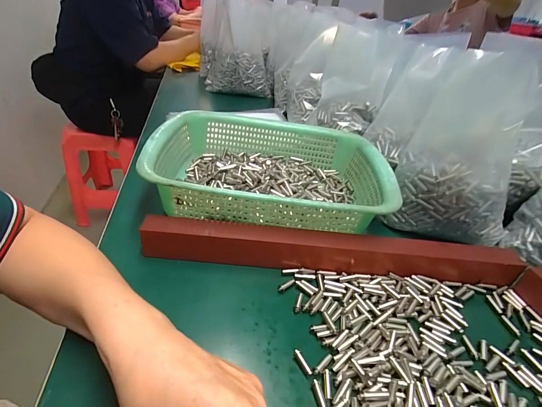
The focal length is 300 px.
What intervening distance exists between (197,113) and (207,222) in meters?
0.221

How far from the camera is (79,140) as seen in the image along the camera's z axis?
1.245 meters

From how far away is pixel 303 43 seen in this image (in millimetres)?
734

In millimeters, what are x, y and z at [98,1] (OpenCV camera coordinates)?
(-527, -616, 907)

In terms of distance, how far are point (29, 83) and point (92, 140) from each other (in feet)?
1.180

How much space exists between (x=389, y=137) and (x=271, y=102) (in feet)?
1.536

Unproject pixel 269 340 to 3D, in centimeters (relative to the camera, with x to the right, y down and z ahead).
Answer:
(-0.2, 11.9, 26.4)

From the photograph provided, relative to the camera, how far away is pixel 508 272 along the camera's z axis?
1.098 ft

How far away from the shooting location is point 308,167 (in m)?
0.490

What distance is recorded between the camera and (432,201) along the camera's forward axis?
1.189ft

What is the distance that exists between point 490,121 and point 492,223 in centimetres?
11.9

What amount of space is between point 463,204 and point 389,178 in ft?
0.265

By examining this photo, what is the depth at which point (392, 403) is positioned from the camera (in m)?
0.225

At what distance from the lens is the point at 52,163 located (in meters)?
1.321

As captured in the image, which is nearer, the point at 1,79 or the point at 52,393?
the point at 52,393

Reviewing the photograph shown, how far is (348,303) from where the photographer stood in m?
0.296

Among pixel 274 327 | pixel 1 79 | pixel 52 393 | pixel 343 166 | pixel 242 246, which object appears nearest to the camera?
pixel 52 393

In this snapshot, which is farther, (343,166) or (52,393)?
(343,166)

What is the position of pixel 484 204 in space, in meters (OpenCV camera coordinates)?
(0.239, 0.001, 0.353)

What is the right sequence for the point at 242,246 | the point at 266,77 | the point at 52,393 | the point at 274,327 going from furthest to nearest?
the point at 266,77, the point at 242,246, the point at 274,327, the point at 52,393

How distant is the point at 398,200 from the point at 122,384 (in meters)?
0.291

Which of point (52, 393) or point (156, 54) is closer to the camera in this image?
point (52, 393)

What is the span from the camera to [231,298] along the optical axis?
0.967 feet
